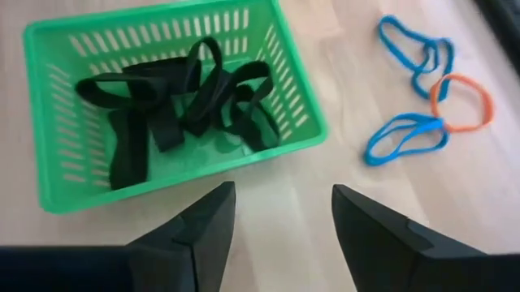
the short orange stretch lateral offset from jaws:
Right: 16 cm
fingertips → the green basket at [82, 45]:
16 cm
jaw tips to the short orange stretch forward along the gripper's axis:
15 cm
gripper line to the short orange stretch, vertical (wrist cam):
Up: 3 cm
